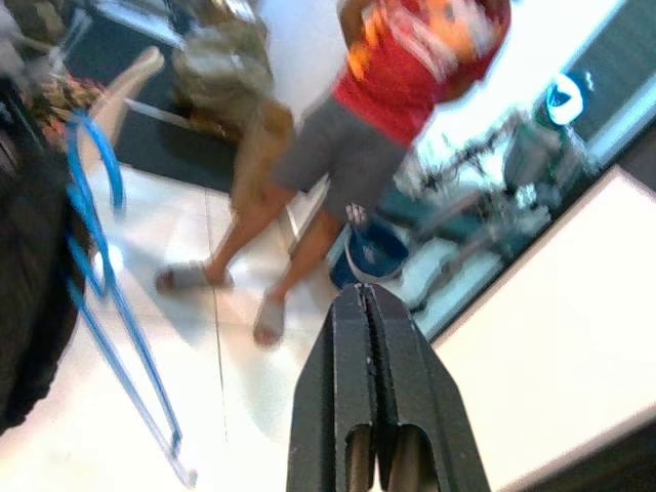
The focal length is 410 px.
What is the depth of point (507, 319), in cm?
85.0
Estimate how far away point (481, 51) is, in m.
1.11
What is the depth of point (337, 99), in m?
1.18
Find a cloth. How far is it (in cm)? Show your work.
Location: (422, 46)
Edges: (365, 25), (464, 79)
Size in pixels = sqrt((464 - 365)**2 + (79 - 25)**2) = 113 px
Actual size ~ 32.4 cm
Distance from the camera = focal length * actual size / size in pixels = 410 * 32.4 / 113 = 117.6 cm
